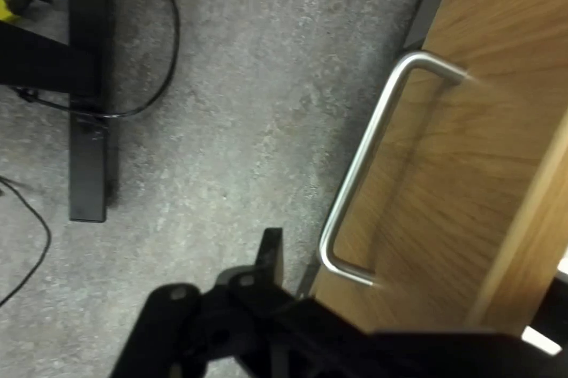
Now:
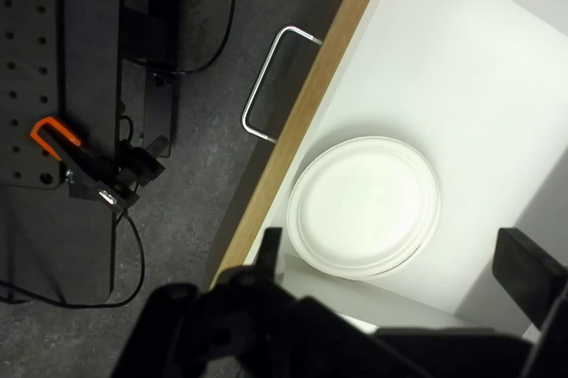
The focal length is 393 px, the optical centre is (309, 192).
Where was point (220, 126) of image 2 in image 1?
[171, 180]
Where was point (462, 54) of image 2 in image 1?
out of view
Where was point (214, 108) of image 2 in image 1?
[163, 158]
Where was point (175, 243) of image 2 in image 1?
[124, 330]
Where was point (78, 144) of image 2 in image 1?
out of view
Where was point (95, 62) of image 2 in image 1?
out of view
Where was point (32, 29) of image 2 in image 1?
out of view
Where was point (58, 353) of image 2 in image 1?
out of view
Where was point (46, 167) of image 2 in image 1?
out of view
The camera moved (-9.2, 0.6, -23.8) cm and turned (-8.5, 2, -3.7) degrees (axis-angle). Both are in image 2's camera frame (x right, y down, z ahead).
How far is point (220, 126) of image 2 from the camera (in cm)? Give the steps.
Match in image 1: (171, 180)
Lens distortion: small
With the camera's turn undone = (171, 180) rotated by (8.5, -2, 3.7) degrees = (156, 111)
Shift in x = 156 - 220 = -64 px
Pixels from centre = 156 - 309 = -153 px
Depth = (focal length * move right - pixels from centre * move ahead) / shift = (393 * (-9.2) - (-153) * (-23.8)) / (-64) = (-3615.6 - 3641.4) / (-64) = -7257 / (-64) = 113.4 cm
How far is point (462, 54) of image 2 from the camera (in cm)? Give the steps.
Match in image 1: out of view, so can't triangulate
Depth by eye ≈ 39.7 cm
